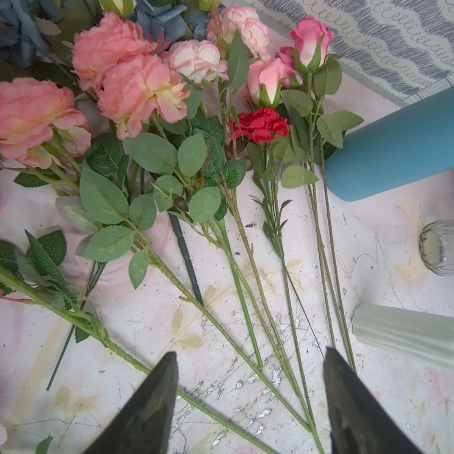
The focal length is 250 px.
longest extent of the red carnation seen at (262, 123):
65 millimetres
distance from camera to the red carnation seen at (262, 123):
299 millimetres
the small white ribbed vase seen at (442, 341) z distance from camera:
288 millimetres
